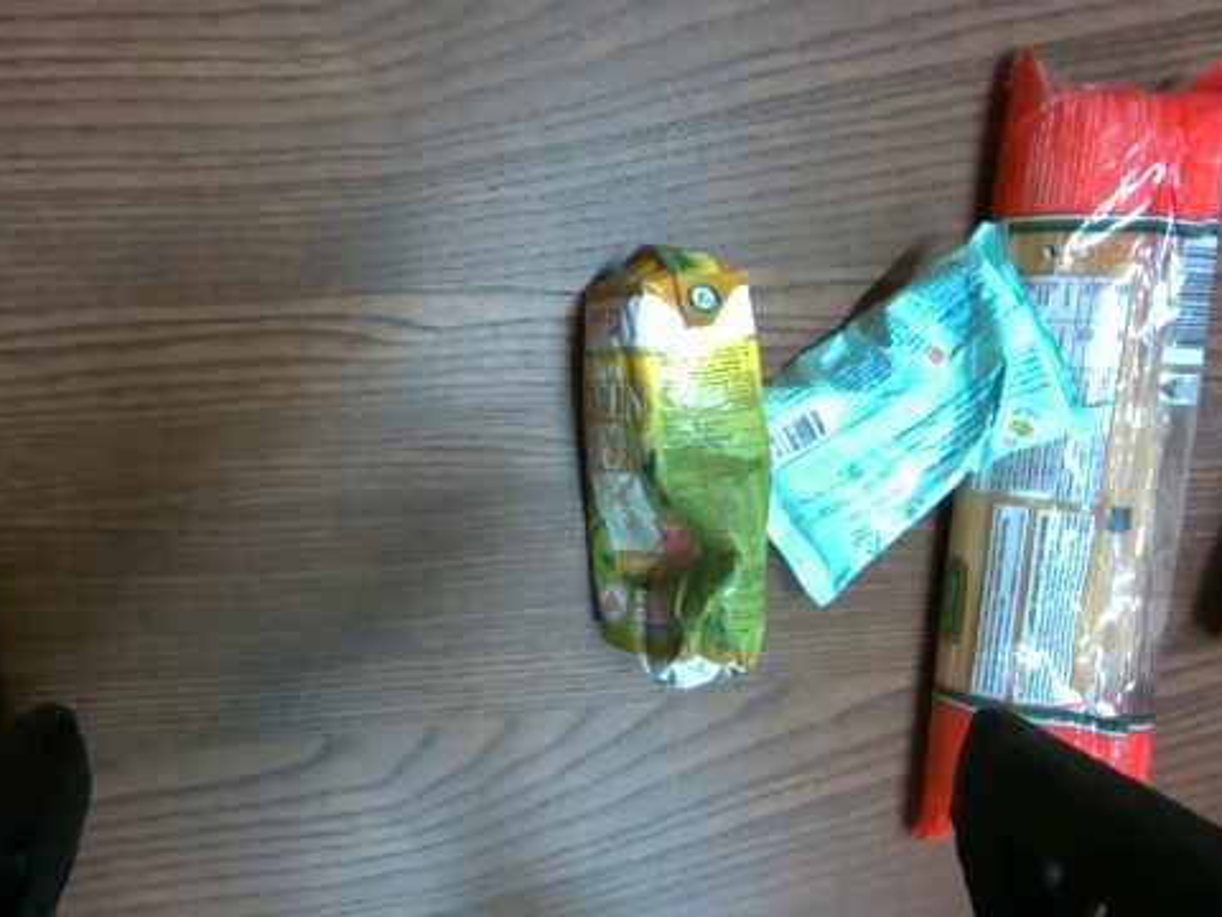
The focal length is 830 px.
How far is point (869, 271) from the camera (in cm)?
31.5
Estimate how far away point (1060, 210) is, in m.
0.289
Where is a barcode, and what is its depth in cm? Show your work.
Position in the image: (1185, 352)
Edge pixels: (1184, 360), (1202, 239)
Apparent size = √((1202 − 1184)² + (360 − 239)²) = 122 px
True size ≈ 4.2 cm
Distance from the camera = focal length × true size / apparent size = 830 × 4.2 / 122 = 28.6 cm
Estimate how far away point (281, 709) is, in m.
0.309
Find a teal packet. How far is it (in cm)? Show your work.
Position in the image: (930, 390)
Edge pixels: (848, 326), (954, 485)
Apparent size = √((954 − 848)² + (485 − 326)²) = 191 px
True size ≈ 6.8 cm
Distance from the camera = focal length × true size / apparent size = 830 × 6.8 / 191 = 29.5 cm
